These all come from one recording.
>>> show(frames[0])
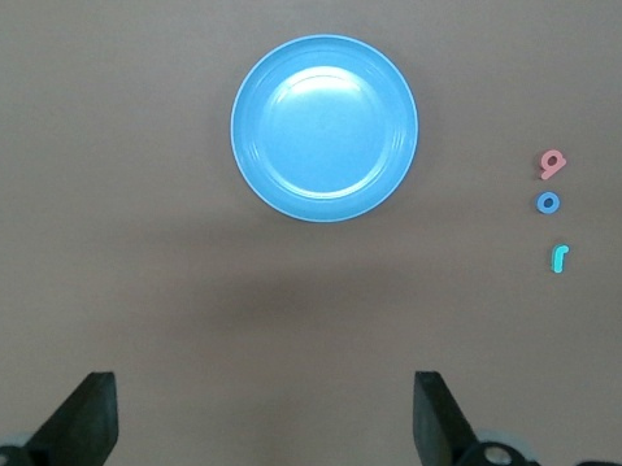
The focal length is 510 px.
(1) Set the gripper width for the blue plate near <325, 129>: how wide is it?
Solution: ~200 millimeters
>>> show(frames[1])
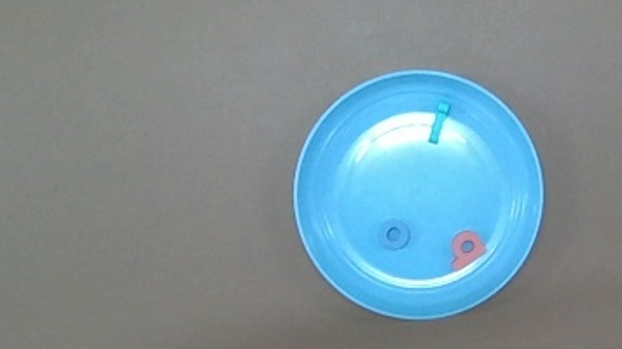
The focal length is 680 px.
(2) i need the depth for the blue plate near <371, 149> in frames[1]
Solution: ~551 millimeters
